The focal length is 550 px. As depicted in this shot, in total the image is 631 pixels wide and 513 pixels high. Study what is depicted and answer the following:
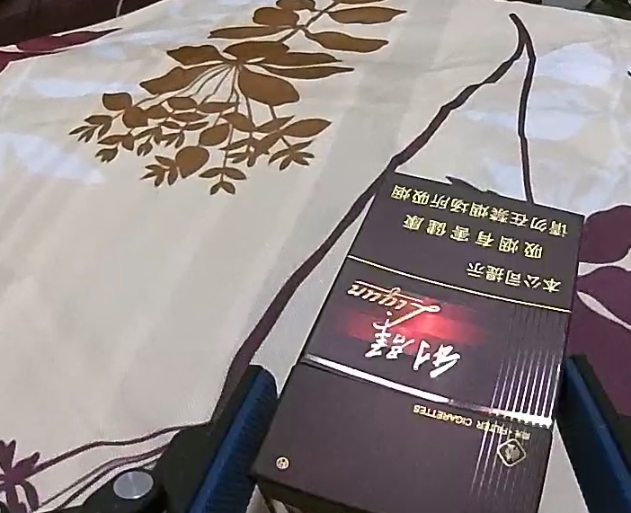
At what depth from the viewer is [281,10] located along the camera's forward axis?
407mm

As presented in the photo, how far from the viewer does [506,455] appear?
0.10 meters

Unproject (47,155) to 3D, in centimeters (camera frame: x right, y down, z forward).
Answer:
(-14.1, -5.0, 25.9)

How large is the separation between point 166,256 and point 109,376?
0.05m

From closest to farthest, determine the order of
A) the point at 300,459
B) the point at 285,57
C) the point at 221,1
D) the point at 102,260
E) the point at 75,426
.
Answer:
the point at 300,459, the point at 75,426, the point at 102,260, the point at 285,57, the point at 221,1

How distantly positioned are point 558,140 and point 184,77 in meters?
0.21

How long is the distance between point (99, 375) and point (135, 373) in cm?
1.3

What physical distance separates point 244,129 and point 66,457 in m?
0.17

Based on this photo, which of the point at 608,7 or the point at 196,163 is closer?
the point at 196,163

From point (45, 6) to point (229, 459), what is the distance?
5.258 feet

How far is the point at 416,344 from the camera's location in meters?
0.11

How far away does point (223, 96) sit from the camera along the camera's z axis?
28.4 centimetres

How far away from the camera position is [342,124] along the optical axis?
258 mm

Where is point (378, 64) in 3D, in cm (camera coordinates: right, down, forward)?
(3.5, -11.4, 31.4)

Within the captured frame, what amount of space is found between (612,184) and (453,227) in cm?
12.8

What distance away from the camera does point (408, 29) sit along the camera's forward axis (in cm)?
36.8

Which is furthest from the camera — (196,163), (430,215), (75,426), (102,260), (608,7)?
(608,7)

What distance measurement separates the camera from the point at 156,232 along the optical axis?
21.4 cm

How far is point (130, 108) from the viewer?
0.28m

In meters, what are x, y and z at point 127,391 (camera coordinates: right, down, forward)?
(-0.061, 0.042, 0.164)

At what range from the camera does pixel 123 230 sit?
0.22 m

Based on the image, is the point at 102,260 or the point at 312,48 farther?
the point at 312,48

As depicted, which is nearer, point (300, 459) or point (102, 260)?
point (300, 459)
